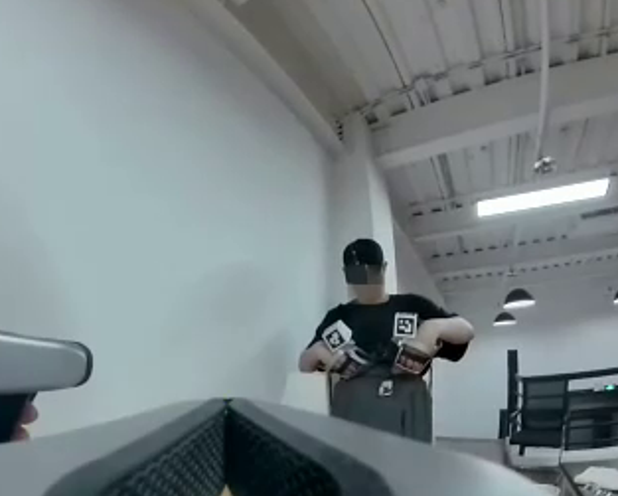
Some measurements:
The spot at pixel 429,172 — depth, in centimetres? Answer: 309.5 cm
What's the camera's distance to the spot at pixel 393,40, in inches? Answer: 68.4 in
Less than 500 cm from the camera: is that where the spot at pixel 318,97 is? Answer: Yes
